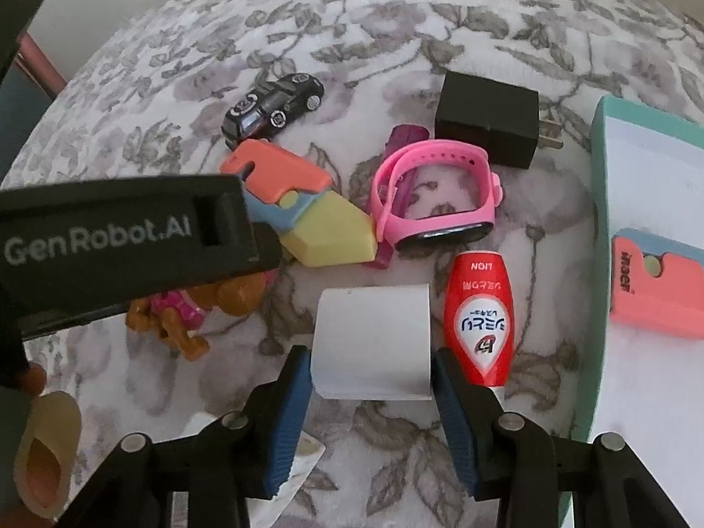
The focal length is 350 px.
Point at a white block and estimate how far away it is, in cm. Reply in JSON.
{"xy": [374, 343], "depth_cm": 12.2}
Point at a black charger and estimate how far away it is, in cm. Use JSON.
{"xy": [488, 126], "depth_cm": 14.9}
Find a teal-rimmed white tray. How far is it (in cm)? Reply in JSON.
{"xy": [600, 180], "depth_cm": 13.1}
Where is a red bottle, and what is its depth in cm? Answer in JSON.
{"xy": [477, 317], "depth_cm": 12.4}
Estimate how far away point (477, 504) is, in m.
0.11
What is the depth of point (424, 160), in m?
0.17
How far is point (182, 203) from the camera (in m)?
0.06
